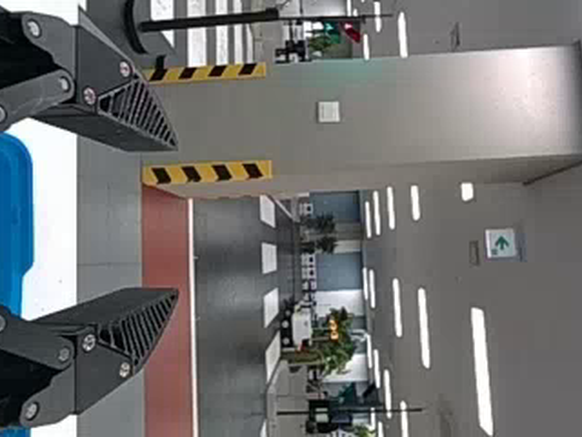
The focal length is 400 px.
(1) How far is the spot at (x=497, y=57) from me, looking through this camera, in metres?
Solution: The depth is 2.377 metres.
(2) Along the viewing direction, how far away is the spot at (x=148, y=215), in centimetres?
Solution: 252.9 centimetres, roughly.
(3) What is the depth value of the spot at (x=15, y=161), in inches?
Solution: Roughly 14.5 inches from the viewpoint.
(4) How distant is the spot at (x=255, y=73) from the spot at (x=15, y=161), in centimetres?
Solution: I get 226.5 centimetres.
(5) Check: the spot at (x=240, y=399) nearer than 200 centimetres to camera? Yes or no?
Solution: no
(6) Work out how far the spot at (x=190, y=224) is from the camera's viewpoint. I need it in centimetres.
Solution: About 329.8 centimetres from the camera.
